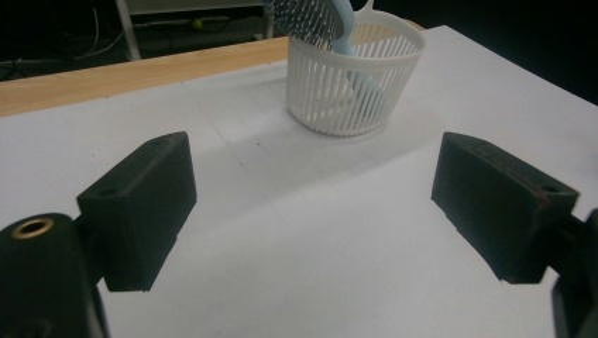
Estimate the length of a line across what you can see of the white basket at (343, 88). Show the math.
Physical span ≈ 12.4 cm
Opposite edges: (290, 39), (400, 94)
Apparent span = √((400 - 290)² + (94 - 39)²) = 123 px
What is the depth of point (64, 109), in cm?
30.0
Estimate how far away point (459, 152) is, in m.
0.089
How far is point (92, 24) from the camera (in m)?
1.512
